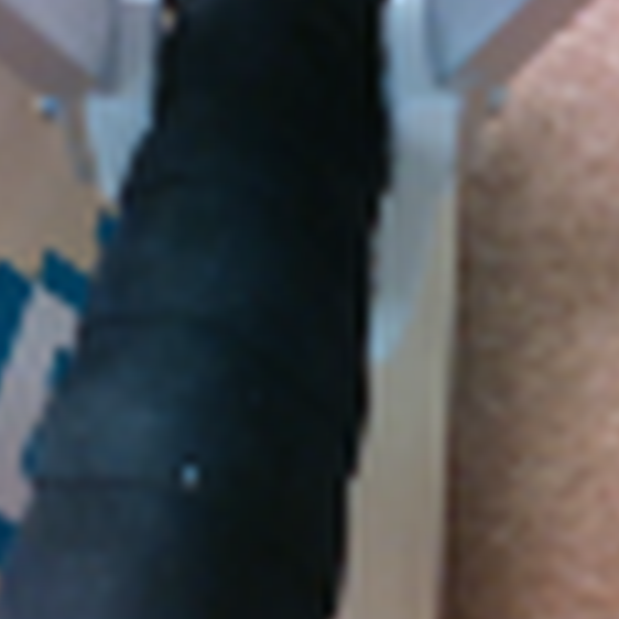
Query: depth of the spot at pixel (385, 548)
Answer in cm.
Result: Approx. 24.6 centimeters
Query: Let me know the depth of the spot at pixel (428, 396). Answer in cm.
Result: Approx. 27.4 centimeters
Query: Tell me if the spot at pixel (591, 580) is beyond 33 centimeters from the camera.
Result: No
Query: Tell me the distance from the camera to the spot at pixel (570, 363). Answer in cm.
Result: Approx. 28.1 centimeters
